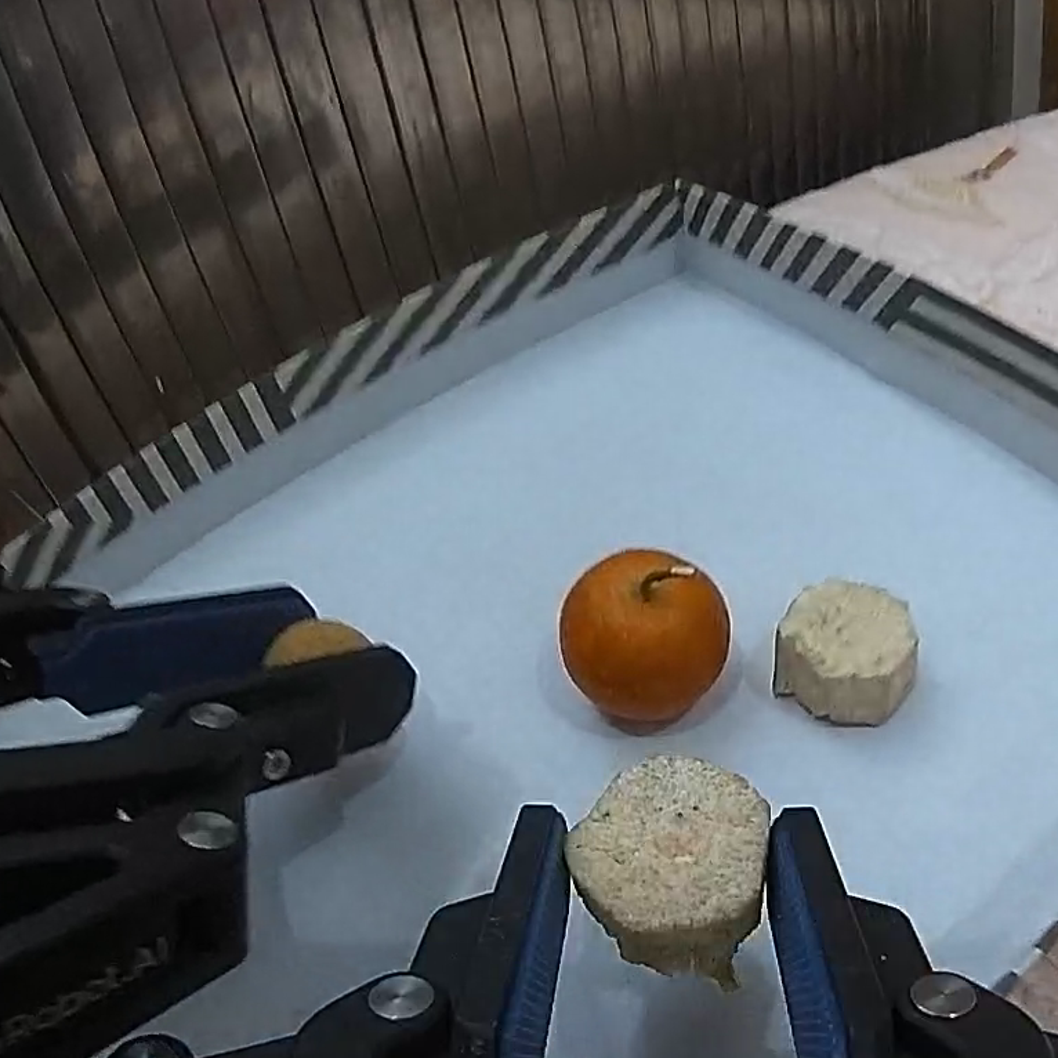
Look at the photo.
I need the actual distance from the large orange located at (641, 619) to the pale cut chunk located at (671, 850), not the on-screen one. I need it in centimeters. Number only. 4.9
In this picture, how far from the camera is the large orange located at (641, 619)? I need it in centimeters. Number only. 15.0
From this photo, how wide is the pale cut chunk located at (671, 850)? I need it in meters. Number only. 0.028
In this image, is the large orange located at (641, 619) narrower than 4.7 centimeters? yes
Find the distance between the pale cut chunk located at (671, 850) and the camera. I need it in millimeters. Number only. 114
